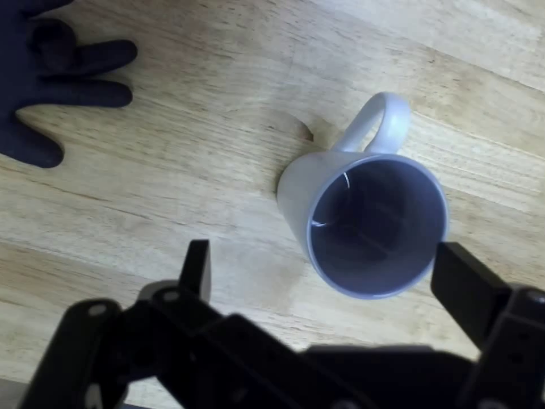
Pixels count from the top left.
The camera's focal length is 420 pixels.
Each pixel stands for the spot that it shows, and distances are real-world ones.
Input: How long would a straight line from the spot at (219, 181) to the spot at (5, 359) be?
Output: Best guess: 24.1 centimetres.
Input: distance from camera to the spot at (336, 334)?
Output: It's about 39.4 centimetres away.
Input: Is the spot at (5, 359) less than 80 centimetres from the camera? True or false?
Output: True.
